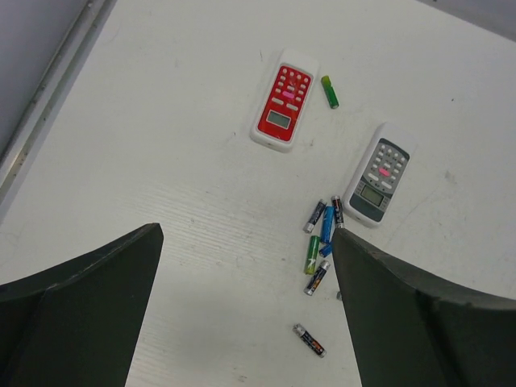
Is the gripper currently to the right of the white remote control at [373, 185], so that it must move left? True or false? False.
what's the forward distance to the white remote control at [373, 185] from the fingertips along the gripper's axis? 170mm.
